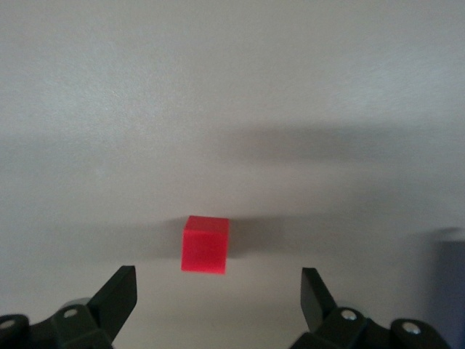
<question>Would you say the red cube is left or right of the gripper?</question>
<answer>left</answer>
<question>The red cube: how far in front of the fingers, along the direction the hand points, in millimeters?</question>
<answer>32</answer>
